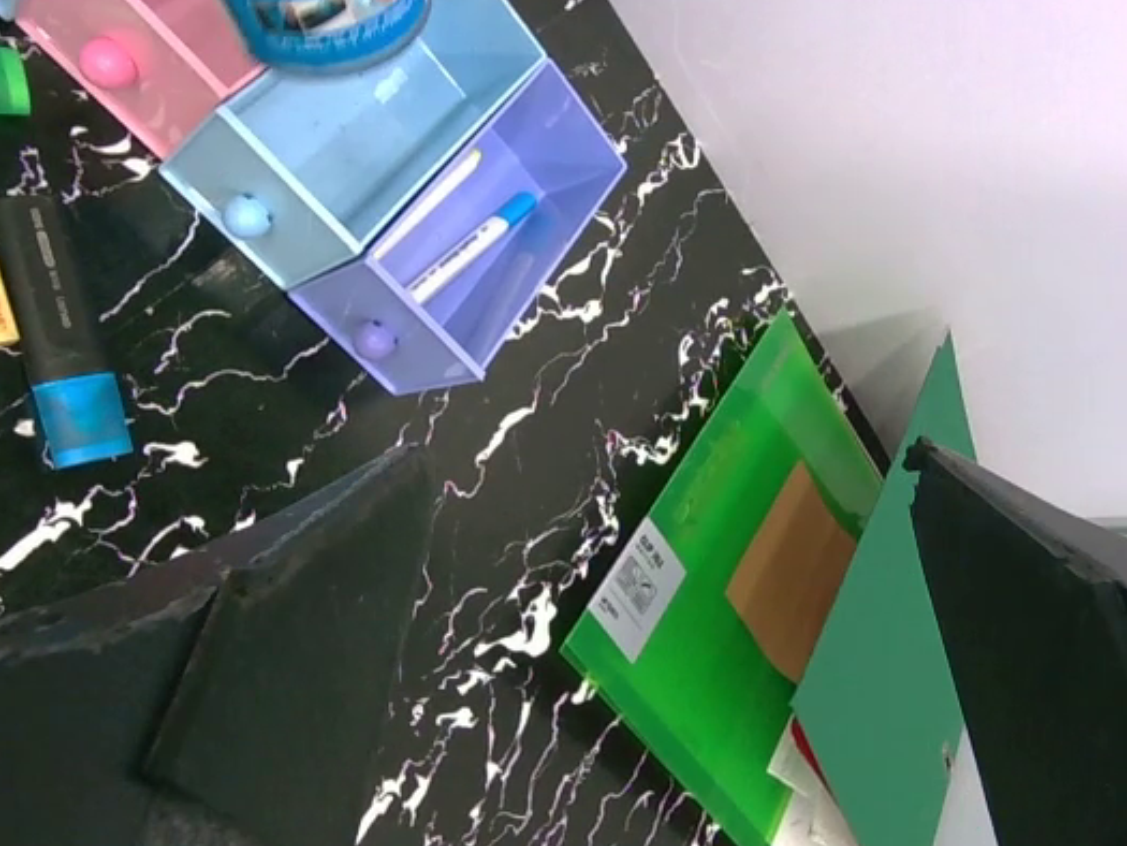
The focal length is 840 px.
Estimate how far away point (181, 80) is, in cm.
31.5
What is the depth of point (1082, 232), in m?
0.551
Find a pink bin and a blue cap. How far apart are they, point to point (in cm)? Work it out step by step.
Pink bin: pixel (121, 7), depth ≈ 29.8 cm
Blue cap: pixel (78, 409), depth ≈ 31.7 cm
Offset in the image plane ≈ 14.8 cm
Depth offset = 31.7 - 29.8 = 1.9 cm
Distance = sqrt(offset in the image plane^2 + depth offset^2) = sqrt(14.8^2 + 1.9^2) = 14.9 cm
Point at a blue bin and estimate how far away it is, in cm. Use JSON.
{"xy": [327, 153], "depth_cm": 41.8}
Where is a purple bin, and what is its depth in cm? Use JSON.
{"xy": [542, 147], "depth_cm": 48.7}
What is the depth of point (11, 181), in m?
0.326
